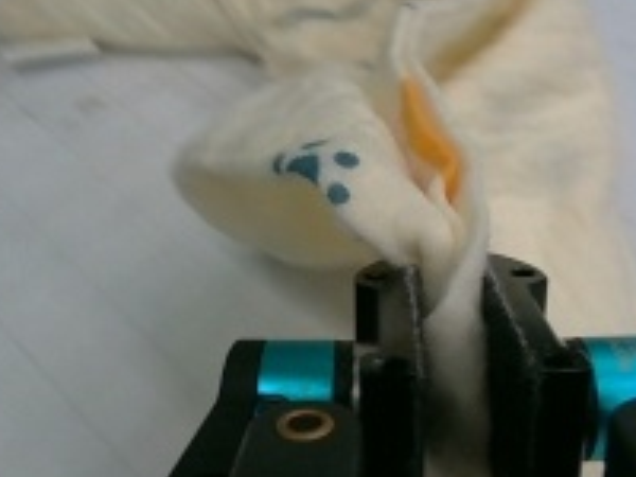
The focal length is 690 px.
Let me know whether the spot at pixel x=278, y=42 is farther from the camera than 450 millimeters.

No

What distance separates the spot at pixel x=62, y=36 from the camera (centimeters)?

~23.9 centimeters

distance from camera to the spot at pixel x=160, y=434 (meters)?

~0.160 meters

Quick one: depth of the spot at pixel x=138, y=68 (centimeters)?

~23.6 centimeters

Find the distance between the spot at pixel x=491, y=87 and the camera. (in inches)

~6.7 inches

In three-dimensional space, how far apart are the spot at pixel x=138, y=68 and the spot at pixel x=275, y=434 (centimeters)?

~19.3 centimeters

